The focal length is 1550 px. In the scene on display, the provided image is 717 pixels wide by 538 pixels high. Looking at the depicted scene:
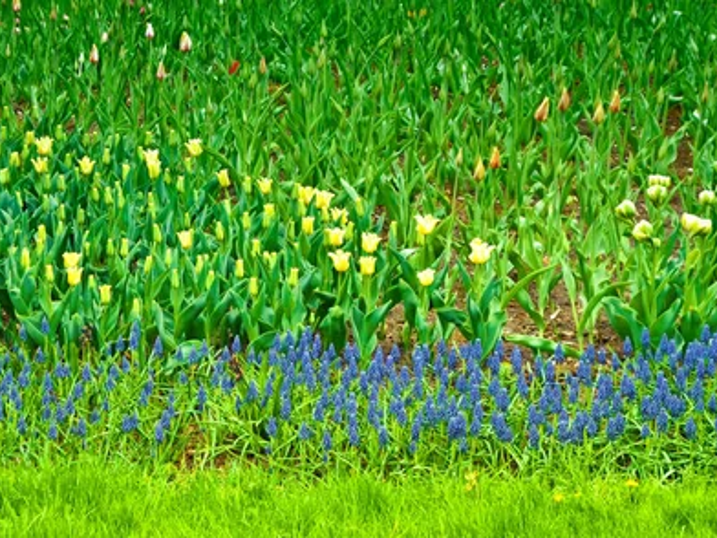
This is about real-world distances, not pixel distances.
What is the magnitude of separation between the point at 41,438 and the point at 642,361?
179cm

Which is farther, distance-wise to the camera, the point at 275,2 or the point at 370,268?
the point at 275,2

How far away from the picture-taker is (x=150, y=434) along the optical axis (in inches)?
174

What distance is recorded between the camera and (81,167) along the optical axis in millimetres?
6260

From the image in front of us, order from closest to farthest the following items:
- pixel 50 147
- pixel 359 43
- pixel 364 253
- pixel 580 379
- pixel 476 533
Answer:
pixel 476 533 → pixel 580 379 → pixel 364 253 → pixel 50 147 → pixel 359 43

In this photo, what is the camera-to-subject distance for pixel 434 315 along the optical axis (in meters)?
5.50

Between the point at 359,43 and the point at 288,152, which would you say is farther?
the point at 359,43

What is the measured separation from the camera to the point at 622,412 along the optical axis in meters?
4.52

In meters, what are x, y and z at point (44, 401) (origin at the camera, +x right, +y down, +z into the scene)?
(-0.91, 0.39, 4.48)

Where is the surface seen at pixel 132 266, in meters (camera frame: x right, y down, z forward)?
(-0.87, -0.01, 5.91)

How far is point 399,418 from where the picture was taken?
4346 mm

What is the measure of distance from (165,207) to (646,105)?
2.34 meters

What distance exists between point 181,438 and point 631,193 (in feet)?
9.13

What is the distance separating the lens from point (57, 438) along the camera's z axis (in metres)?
4.49

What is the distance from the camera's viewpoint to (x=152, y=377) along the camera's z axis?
15.2ft

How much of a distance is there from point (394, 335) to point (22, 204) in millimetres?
1802

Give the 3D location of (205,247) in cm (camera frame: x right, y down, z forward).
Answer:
(-54, -8, 550)

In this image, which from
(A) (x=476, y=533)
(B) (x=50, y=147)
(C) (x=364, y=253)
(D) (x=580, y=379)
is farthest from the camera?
(B) (x=50, y=147)

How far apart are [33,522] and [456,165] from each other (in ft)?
10.2

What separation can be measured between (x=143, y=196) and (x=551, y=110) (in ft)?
6.58

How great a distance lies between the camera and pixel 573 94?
24.8ft

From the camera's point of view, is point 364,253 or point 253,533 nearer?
point 253,533

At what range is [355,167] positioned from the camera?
6554mm
